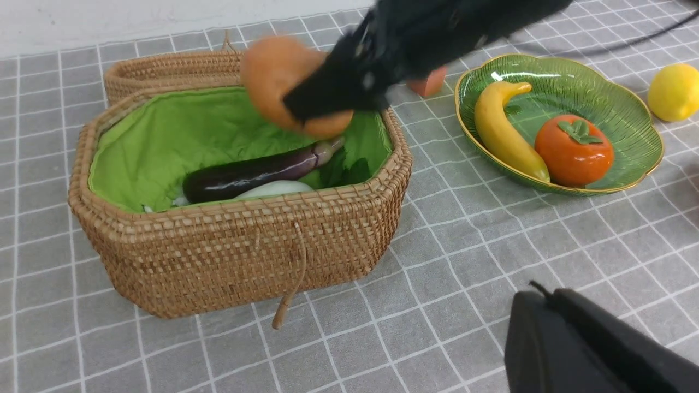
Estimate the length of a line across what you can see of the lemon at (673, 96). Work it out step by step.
Real size ≈ 8.0 cm
Edge pixels: (673, 64), (673, 122)
Apparent size = 122 - 64 = 58 px
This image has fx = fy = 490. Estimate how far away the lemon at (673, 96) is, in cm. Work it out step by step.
Depth = focal length * real size / apparent size = 490 * 8.0 / 58 = 67.6 cm
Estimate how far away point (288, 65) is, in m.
0.351
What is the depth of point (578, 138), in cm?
55.8
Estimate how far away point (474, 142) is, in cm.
58.3
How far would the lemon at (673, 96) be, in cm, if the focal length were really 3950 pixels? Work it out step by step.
Depth = focal length * real size / apparent size = 3950 * 8.0 / 58 = 544.8 cm
